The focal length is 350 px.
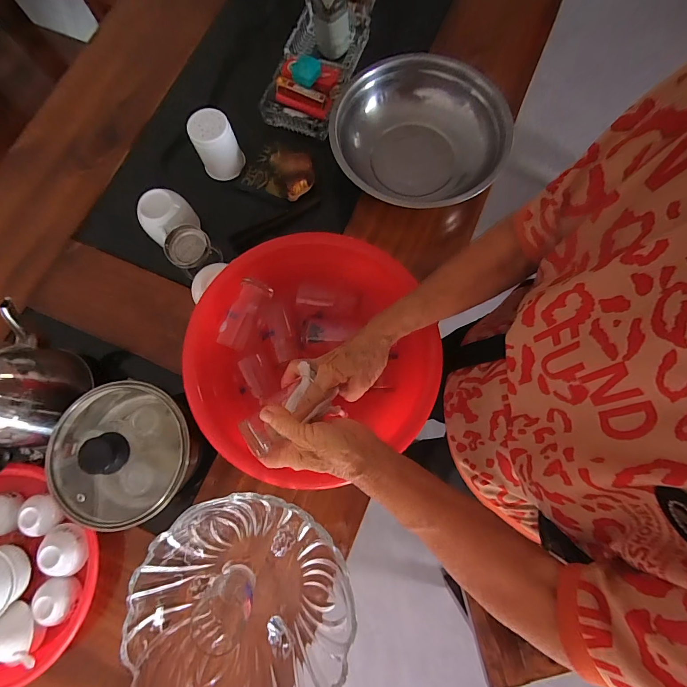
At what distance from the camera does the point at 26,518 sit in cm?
44.6

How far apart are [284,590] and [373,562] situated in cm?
64.0

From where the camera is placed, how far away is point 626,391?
0.737 ft

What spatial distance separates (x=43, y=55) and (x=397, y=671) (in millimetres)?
2144

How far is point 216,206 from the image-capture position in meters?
0.57

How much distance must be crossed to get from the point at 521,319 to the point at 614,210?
0.10 m

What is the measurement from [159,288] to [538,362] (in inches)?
20.47

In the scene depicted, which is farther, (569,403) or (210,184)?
(210,184)

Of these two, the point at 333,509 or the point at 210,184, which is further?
the point at 210,184

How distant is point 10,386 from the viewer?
0.41 m

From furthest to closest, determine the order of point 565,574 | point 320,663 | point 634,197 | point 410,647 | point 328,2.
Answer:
point 410,647 → point 328,2 → point 320,663 → point 565,574 → point 634,197

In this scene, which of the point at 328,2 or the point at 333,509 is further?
the point at 328,2

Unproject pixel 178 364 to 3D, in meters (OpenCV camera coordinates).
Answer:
(-0.247, 0.032, 0.528)

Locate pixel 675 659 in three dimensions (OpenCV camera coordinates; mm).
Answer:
(176, 167, 186)

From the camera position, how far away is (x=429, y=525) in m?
0.29

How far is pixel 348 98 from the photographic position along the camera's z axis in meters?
0.54

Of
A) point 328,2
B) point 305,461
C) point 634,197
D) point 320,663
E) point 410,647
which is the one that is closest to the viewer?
point 634,197

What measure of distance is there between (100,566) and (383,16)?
3.700 ft

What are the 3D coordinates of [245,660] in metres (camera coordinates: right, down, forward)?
(-0.112, 0.361, 0.402)

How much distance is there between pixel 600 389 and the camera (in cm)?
24.4

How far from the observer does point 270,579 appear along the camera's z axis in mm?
444

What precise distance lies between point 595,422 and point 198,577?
1.483ft

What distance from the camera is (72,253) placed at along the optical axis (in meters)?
0.56
